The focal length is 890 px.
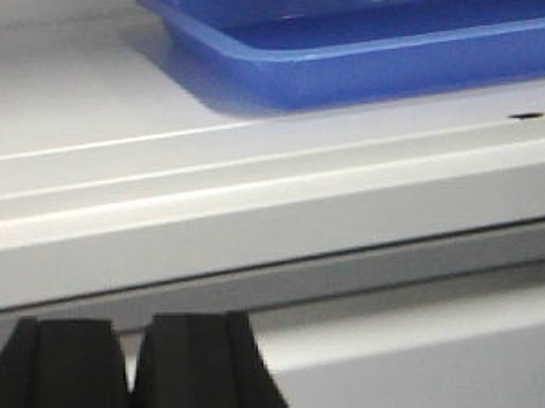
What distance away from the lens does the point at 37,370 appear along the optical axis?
0.10 metres

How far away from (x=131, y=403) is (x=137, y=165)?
28.3 cm

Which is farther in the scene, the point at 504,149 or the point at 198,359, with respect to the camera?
the point at 504,149

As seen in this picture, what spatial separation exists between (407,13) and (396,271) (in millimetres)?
318

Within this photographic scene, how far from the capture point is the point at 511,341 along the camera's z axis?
16.15 inches

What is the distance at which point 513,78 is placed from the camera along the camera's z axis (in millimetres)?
474

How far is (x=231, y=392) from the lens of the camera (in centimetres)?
9.8

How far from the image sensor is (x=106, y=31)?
67.4cm

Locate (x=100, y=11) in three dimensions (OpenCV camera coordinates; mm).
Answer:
(-143, -162, 737)

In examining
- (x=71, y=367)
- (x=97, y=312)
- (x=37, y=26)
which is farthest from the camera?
(x=37, y=26)

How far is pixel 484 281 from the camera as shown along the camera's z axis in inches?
16.08

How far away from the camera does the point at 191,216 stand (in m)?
0.34

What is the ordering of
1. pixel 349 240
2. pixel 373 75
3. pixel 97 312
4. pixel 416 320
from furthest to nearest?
1. pixel 373 75
2. pixel 416 320
3. pixel 349 240
4. pixel 97 312

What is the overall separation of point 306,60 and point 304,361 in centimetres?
13.6

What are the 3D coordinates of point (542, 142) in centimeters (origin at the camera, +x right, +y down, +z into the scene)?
(11.3, -2.7, 40.8)

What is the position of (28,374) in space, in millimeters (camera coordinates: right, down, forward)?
(-27, 19, 98)

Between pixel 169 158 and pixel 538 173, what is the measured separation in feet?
0.49

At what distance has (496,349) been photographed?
0.41m

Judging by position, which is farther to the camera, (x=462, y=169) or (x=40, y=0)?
(x=40, y=0)

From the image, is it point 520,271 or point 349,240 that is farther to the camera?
point 520,271

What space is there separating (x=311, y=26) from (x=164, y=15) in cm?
12.2

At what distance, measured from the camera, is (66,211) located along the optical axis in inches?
13.66

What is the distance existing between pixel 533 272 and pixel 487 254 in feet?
0.11
